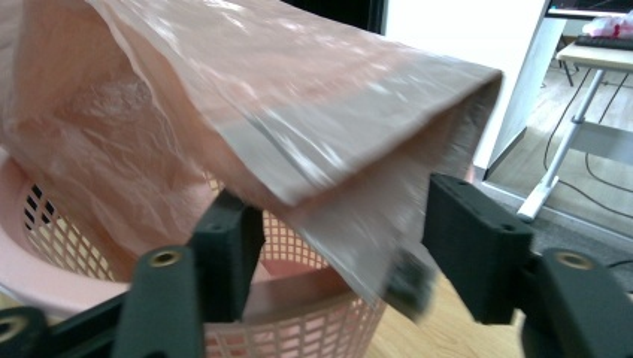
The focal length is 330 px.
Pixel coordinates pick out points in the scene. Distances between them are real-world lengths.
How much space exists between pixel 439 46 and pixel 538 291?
177.3cm

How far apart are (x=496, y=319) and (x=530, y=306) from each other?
1.1cm

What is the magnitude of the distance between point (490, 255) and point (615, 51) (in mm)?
1581

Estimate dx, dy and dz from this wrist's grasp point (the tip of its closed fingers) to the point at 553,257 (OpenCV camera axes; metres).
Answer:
(0.040, 0.010, -0.046)

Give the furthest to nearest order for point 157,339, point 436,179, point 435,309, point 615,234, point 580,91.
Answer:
point 580,91
point 615,234
point 435,309
point 436,179
point 157,339

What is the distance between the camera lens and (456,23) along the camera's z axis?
1511mm

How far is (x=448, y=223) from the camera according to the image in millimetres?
89

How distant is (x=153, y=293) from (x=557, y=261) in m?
0.079

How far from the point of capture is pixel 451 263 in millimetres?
88

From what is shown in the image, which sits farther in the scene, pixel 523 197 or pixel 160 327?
pixel 523 197

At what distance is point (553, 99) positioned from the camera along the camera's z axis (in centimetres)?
288.7

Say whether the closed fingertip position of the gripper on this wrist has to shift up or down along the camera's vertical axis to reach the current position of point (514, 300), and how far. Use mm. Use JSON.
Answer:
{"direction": "down", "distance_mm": 22}

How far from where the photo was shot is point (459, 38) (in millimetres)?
1534

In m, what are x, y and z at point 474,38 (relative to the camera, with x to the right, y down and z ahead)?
(0.734, -0.652, 1.496)

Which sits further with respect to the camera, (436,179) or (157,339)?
(436,179)

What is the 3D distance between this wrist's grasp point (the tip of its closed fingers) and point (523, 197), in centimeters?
183.0

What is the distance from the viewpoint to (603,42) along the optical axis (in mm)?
1204

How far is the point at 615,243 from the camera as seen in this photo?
1367 mm

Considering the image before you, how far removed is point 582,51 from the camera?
1.175 meters

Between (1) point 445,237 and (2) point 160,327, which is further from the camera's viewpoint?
(1) point 445,237

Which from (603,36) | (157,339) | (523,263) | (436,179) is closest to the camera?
(157,339)

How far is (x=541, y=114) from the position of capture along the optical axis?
258.6 centimetres

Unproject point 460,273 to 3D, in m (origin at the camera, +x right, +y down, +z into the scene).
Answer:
(0.038, 0.025, 0.084)

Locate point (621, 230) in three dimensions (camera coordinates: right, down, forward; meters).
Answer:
(1.363, 0.233, 1.437)

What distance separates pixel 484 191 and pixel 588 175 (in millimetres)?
684

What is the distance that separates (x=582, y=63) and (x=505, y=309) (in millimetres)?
1443

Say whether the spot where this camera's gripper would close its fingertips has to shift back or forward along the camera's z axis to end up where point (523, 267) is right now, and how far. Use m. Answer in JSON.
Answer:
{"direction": "back", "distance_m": 0.040}
